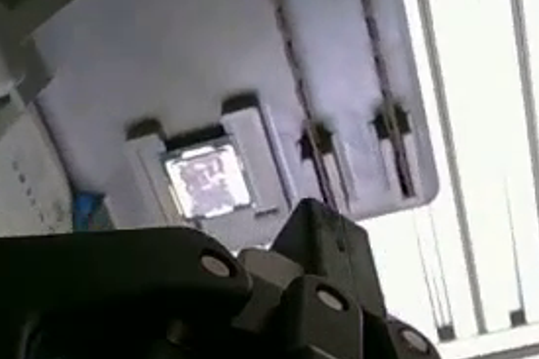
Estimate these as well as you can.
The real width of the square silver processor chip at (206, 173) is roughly 3 cm.
